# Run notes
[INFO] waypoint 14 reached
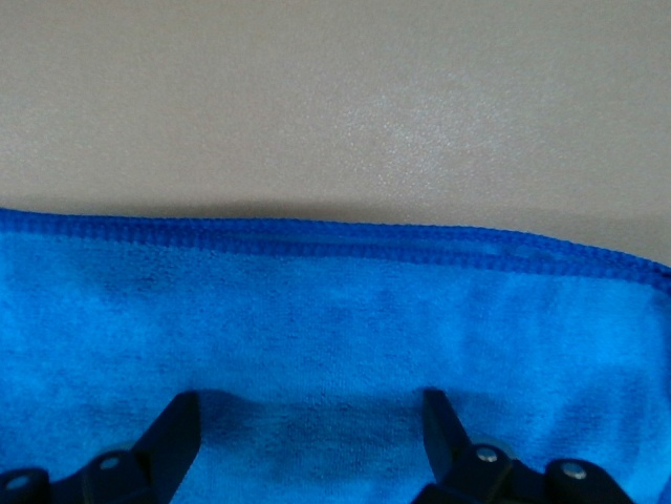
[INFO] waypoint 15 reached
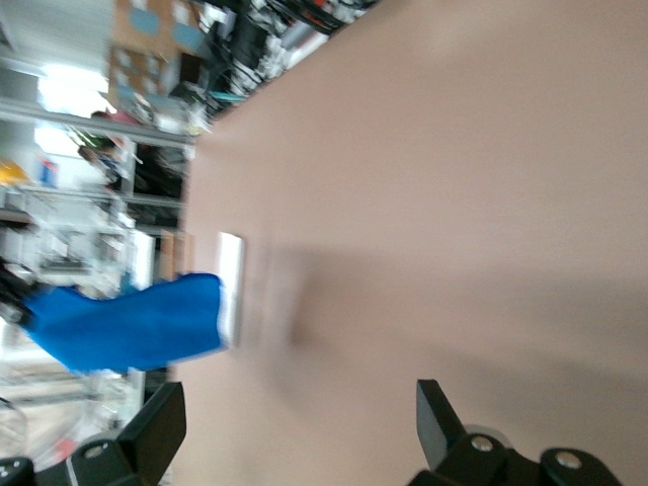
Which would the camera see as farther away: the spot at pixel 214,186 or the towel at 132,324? Farther: the spot at pixel 214,186
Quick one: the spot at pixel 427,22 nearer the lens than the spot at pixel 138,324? yes
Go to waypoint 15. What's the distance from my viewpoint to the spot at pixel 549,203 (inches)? It's roughly 11.3 in from the lens.
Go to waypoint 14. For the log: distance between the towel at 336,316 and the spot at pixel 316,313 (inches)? roughly 0.3 in
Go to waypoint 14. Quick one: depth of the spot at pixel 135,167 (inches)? Around 5.4 in.
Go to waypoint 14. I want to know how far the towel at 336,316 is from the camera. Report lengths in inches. Approximately 5.6 in.
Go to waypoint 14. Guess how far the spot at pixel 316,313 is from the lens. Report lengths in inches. 5.6 in from the camera.
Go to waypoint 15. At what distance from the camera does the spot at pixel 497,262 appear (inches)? The spot at pixel 497,262 sits about 12.6 in away.
